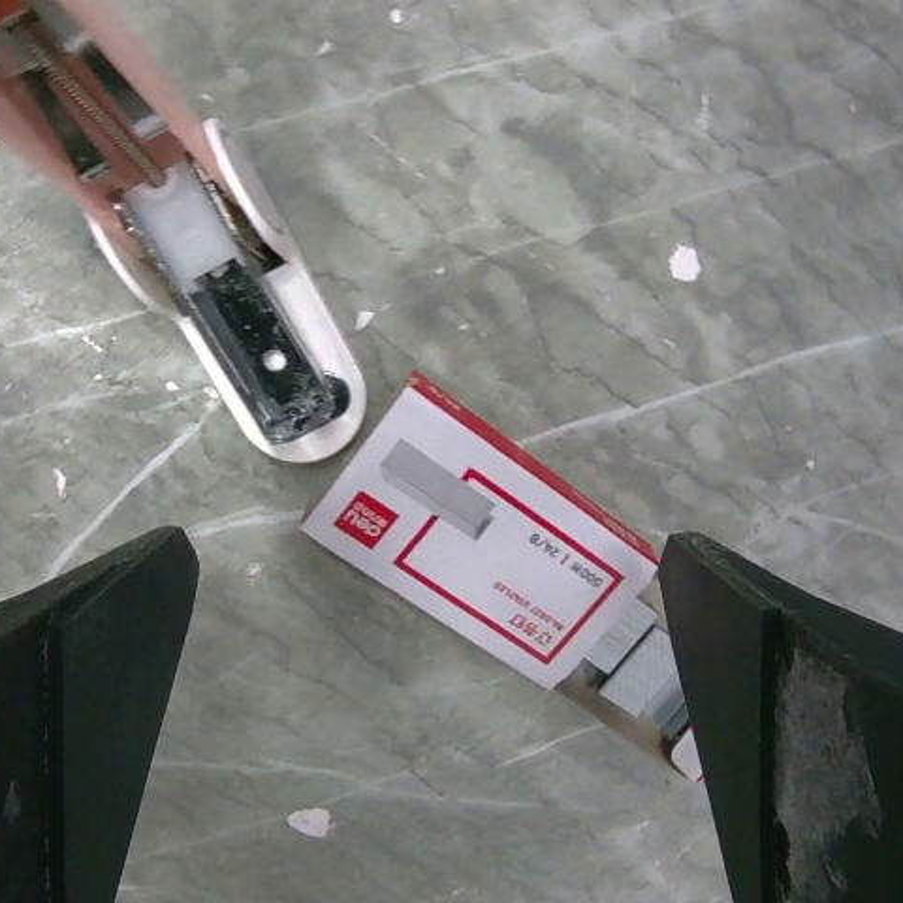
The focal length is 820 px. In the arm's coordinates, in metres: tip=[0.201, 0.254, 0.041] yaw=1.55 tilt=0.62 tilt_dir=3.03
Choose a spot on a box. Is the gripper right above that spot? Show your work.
Box: at (450, 516)
Where the gripper would land: (423, 514)
Offset right in the image ≈ 0.005 m
Offset up in the image ≈ -0.001 m
Image right, in the arm's axes = (cos(yaw), sin(yaw)) = (cos(1.55), sin(1.55)) = (0.021, 1.000)
Image up, in the arm's axes = (-sin(yaw), cos(yaw)) = (-1.000, 0.021)
Move = offset right × image right + offset up × image up = 0.005 × (0.021, 1.000) + (-0.001) × (-1.000, 0.021) = (0.001, 0.005) m
New position = tip + move = (0.201, 0.254) + (0.001, 0.005) = (0.202, 0.259) m
Length of the move = √(0.001² + 0.005²) = 0.005 m
Lined up (within 0.02 m)? 0.005 < 0.02, so yes
